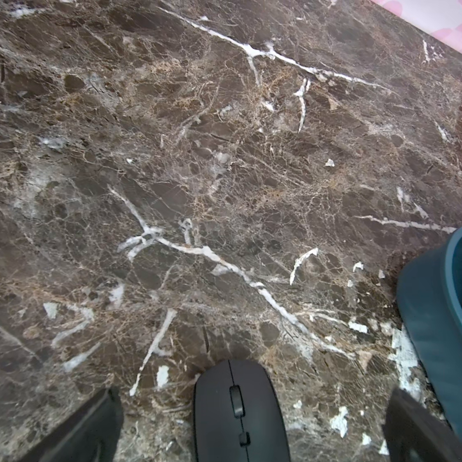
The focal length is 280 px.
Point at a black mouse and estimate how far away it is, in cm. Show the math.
Location: (242, 453)
Edge pixels: (193, 429), (284, 426)
Span in the image = sqrt((284 - 193)^2 + (429 - 426)^2) = 91 px
Real span ≈ 5.5 cm
Distance from the camera = focal length * real span / span in the image = 280 * 5.5 / 91 = 16.9 cm
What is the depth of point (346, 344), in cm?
22.6
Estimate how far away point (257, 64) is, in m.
0.294
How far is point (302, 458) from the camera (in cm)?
19.4
